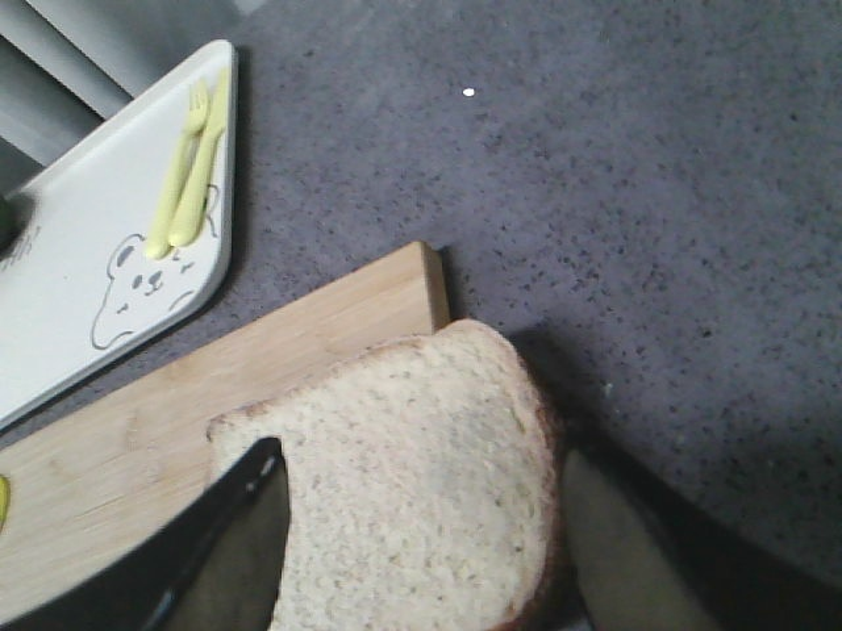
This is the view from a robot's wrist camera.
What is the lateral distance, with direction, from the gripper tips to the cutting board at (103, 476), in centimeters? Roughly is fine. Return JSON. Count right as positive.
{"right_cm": -16}

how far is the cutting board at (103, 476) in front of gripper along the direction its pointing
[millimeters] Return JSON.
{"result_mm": 169}

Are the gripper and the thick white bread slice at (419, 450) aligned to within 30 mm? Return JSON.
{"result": false}

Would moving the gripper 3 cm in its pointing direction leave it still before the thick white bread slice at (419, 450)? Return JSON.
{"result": true}

